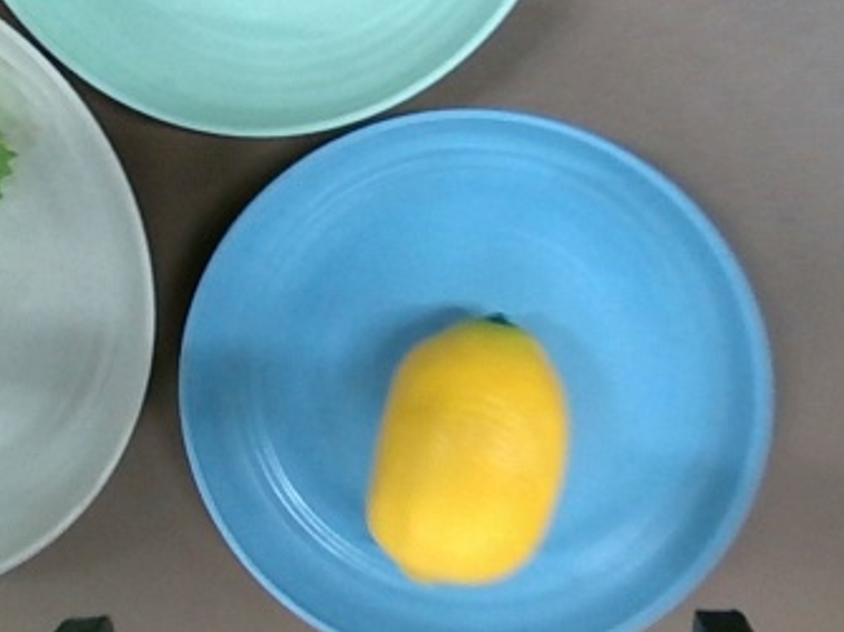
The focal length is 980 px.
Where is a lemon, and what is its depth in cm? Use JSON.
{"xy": [472, 449], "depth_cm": 29.5}
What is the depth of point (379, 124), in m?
0.307
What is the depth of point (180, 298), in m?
0.349
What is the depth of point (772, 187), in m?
0.333
